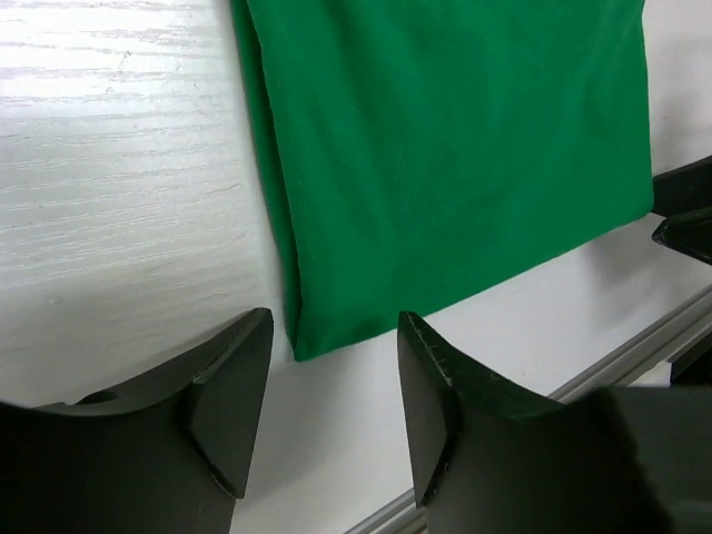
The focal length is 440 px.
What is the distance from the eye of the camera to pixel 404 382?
0.128 meters

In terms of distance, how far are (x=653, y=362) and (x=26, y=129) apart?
1.394 feet

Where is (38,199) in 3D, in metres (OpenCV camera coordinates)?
(-0.079, -0.018, 0.110)

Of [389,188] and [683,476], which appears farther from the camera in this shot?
[389,188]

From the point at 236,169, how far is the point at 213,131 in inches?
0.51

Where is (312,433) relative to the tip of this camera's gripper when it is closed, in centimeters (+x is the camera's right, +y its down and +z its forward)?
(-0.9, 4.7, 2.2)

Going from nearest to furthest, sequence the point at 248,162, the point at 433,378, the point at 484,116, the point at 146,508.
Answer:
1. the point at 146,508
2. the point at 433,378
3. the point at 248,162
4. the point at 484,116

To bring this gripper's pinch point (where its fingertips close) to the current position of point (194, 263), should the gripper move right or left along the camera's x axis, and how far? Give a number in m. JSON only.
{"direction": "left", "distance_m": 0.042}

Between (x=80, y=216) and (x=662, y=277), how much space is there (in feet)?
1.264

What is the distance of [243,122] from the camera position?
13.6 cm

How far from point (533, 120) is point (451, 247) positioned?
3.14 inches

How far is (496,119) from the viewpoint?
0.195m

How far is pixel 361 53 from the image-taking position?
15.0cm

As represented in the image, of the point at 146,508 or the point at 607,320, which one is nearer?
the point at 146,508

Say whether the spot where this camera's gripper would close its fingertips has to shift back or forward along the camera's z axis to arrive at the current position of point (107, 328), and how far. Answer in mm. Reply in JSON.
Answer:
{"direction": "back", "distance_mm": 26}

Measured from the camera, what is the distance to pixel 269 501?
16.6cm

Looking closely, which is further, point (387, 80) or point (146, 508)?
point (387, 80)

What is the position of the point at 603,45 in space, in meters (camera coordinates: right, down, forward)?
(0.137, -0.121, 0.231)

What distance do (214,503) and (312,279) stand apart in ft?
0.259

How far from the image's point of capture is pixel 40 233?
11.1cm

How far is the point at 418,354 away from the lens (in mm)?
103

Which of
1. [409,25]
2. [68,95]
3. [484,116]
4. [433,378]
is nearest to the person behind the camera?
[433,378]

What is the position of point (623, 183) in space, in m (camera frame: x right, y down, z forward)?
(0.168, -0.054, 0.262)

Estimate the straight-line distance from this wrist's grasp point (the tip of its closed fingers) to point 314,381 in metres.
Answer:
0.032

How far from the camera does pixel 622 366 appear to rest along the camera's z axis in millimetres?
322

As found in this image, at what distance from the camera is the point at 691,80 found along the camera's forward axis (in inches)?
12.07

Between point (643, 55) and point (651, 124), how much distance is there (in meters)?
0.049
